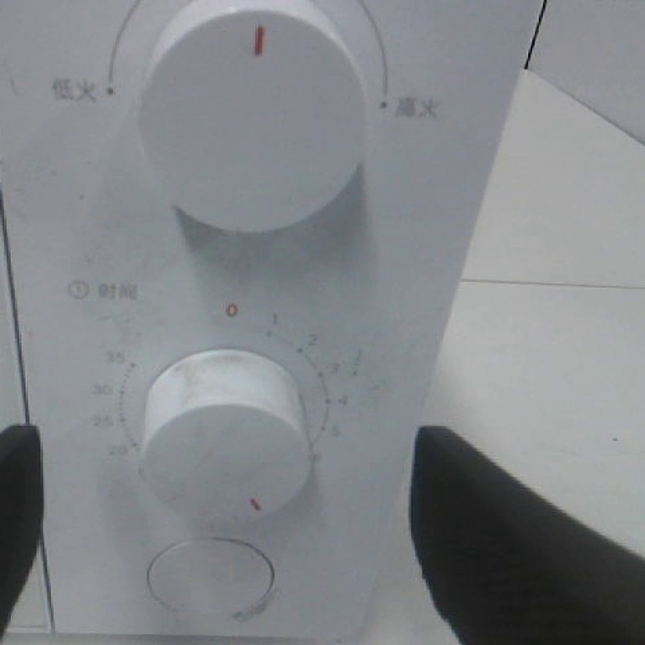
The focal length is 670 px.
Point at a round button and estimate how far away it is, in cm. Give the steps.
Location: (210, 578)
Edges: (148, 581), (273, 581)
Size in pixels = 273 − 148 = 125 px
Real size ≈ 3.5 cm
Distance = focal length × real size ÷ size in pixels = 670 × 3.5 ÷ 125 = 18.8 cm
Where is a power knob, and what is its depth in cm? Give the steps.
Location: (255, 116)
Edges: (139, 116), (363, 116)
Size in pixels = 363 − 139 = 224 px
Real size ≈ 3.5 cm
Distance = focal length × real size ÷ size in pixels = 670 × 3.5 ÷ 224 = 10.5 cm
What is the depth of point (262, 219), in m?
0.115
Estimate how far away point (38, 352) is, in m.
0.150
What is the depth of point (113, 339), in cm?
14.8
